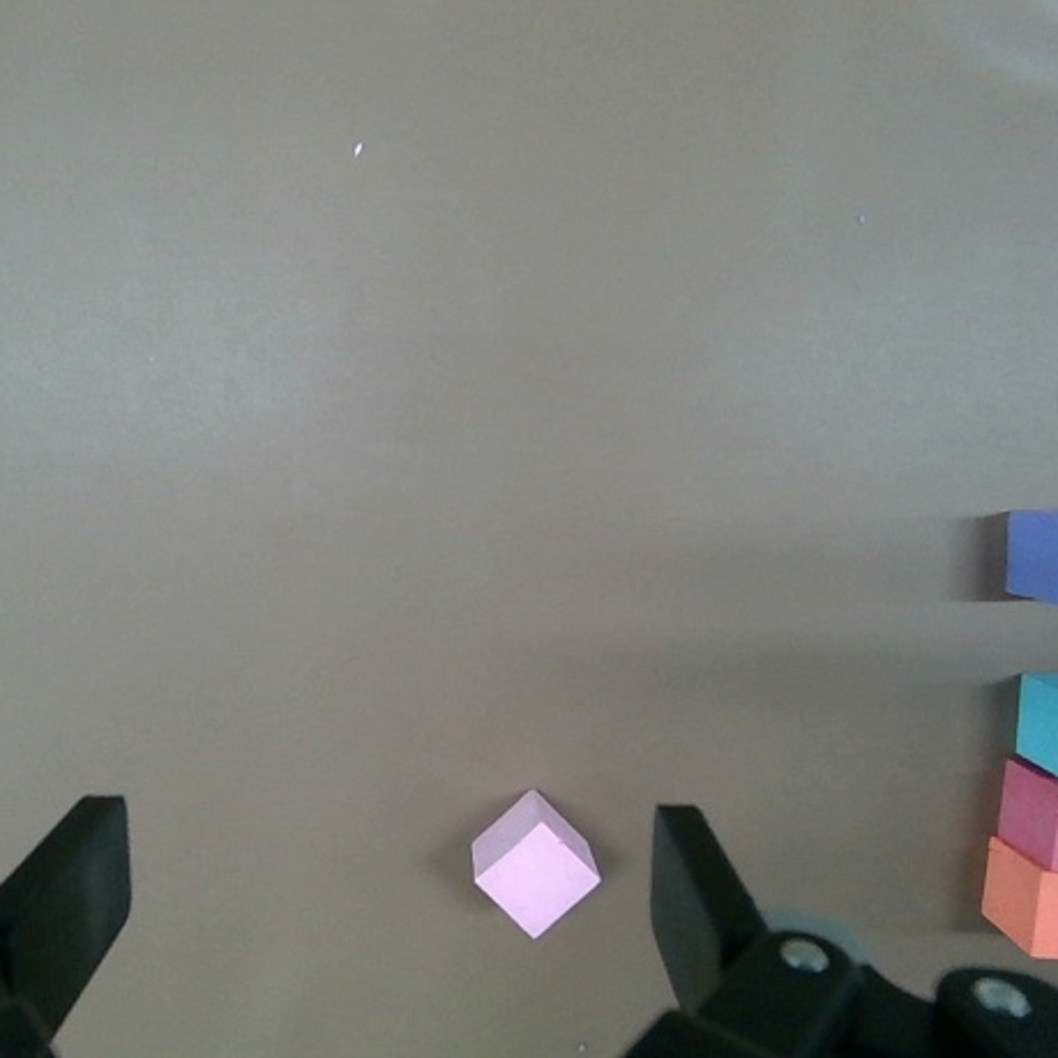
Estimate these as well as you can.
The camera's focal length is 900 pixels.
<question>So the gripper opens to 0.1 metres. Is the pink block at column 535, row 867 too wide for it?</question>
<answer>nope</answer>
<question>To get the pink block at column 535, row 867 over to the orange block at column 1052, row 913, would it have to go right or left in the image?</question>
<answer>right</answer>
